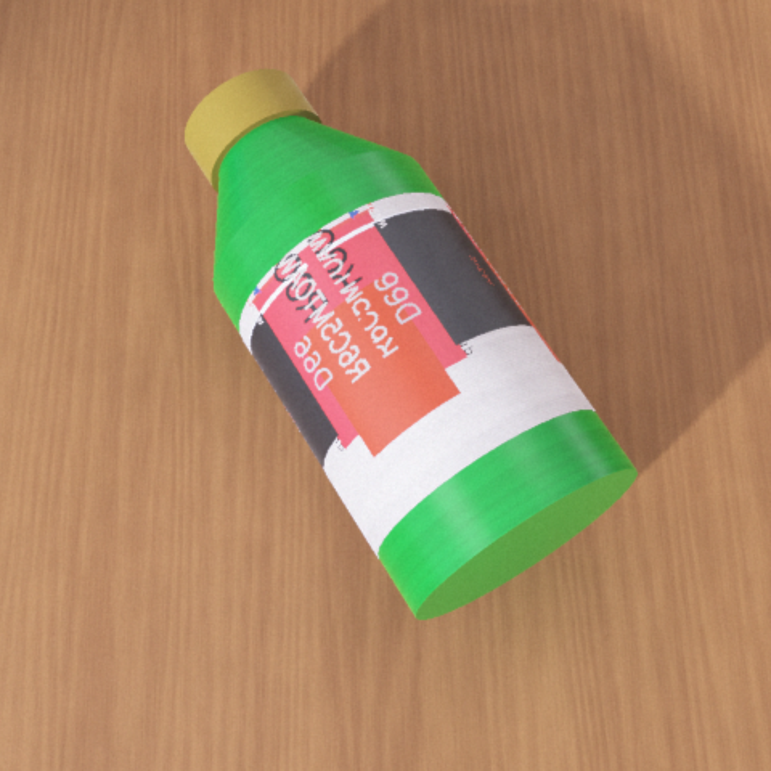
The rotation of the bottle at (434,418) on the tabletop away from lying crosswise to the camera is 59 deg.
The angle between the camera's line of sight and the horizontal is 69 deg.
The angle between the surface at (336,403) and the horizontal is 47 deg.
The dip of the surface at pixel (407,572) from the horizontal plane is 68 deg.
